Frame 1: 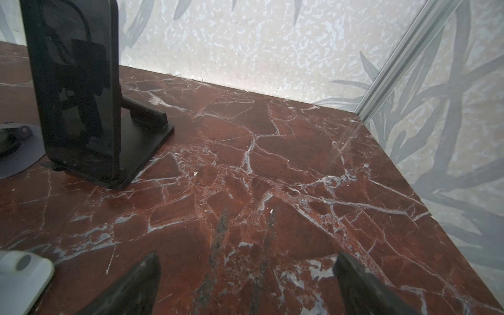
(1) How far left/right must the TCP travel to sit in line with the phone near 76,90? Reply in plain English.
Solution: That's 134mm left.
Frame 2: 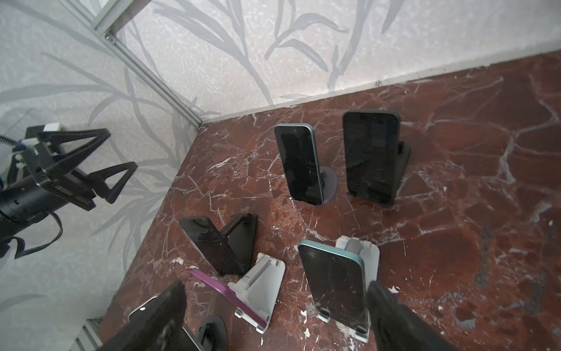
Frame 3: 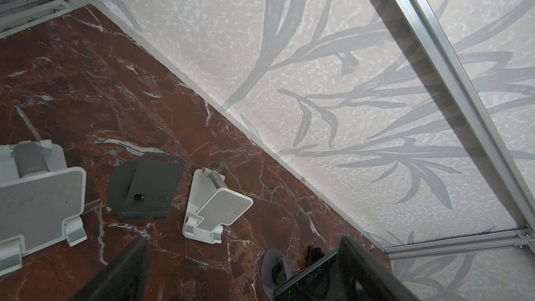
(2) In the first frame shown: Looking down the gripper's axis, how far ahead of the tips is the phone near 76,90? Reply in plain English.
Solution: 91mm ahead.
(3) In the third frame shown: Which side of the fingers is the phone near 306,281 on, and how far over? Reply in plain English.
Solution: Looks like 101mm right.
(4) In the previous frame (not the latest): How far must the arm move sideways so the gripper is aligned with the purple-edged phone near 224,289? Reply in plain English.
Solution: Approximately 58mm left.
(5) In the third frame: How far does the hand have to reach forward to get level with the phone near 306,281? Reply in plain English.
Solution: Approx. 138mm.
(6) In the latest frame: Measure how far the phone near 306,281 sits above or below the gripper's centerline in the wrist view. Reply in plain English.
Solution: Should be 268mm down.
